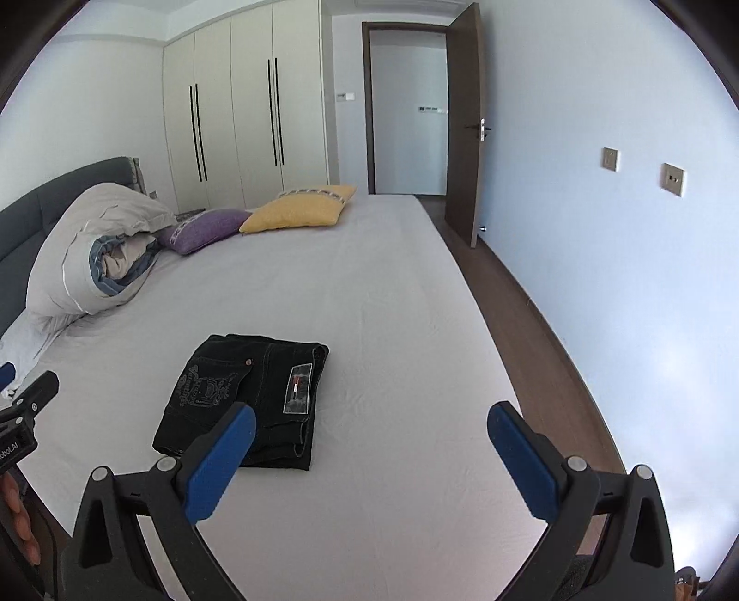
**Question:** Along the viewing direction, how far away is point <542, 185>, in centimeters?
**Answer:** Roughly 150.7 centimeters from the viewpoint.

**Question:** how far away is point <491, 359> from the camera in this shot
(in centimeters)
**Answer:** It's roughly 51.8 centimeters from the lens.

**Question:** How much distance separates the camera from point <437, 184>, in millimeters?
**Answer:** About 3729 millimeters from the camera.

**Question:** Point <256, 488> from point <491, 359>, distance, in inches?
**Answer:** They're about 18.5 inches apart.

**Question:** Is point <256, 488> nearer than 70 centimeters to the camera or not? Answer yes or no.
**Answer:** yes

